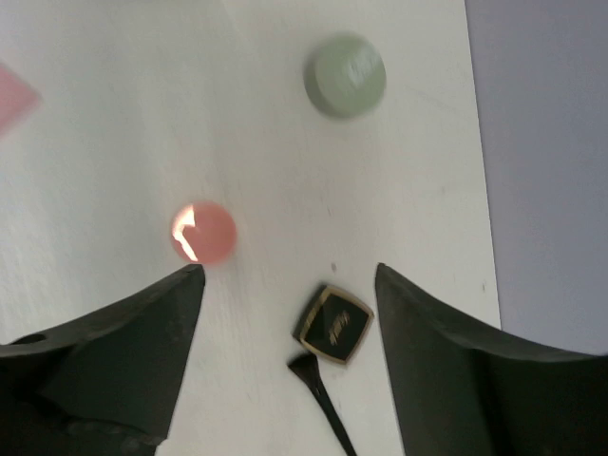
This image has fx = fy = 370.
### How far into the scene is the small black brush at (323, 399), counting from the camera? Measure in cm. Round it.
38 centimetres

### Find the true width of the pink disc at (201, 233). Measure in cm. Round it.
5 centimetres

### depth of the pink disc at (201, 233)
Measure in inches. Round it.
12 inches

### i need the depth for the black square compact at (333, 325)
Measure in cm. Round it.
36 centimetres

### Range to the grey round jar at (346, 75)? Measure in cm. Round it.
35 centimetres

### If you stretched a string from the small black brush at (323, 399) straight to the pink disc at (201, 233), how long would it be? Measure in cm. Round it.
21 centimetres

